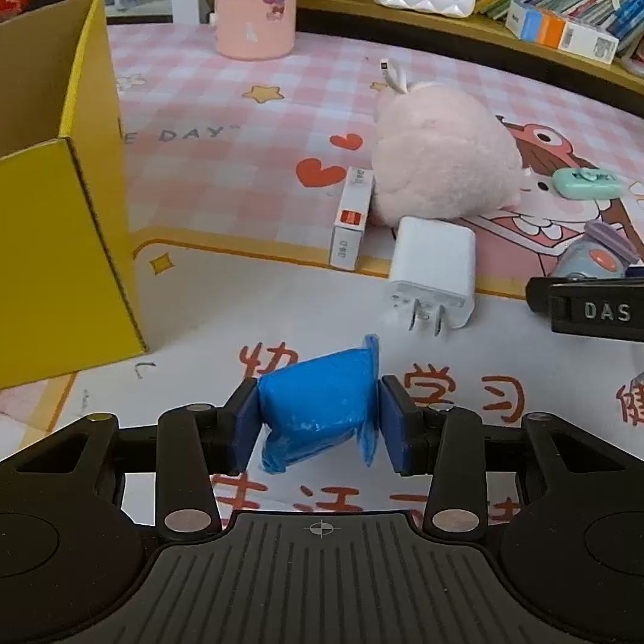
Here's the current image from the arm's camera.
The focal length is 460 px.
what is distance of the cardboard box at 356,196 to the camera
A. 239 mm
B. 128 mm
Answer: A
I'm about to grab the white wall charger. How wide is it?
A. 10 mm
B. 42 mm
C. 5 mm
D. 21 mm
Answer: B
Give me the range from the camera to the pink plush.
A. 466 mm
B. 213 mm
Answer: B
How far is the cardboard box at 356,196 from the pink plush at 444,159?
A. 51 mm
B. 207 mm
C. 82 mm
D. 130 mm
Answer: A
